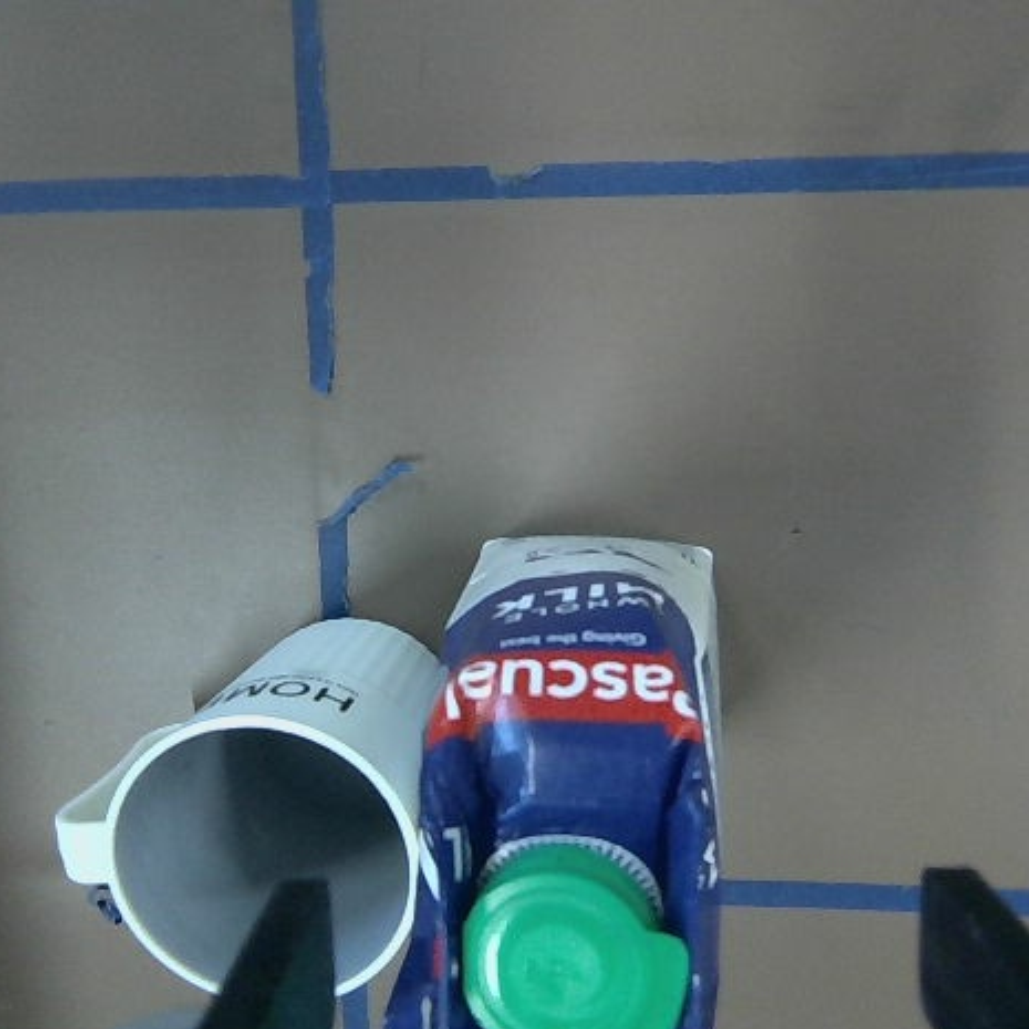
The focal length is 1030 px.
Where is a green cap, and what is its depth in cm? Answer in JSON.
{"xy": [572, 974], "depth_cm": 15.2}
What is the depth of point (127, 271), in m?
0.330
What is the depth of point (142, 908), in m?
0.276
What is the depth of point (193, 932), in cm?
28.6
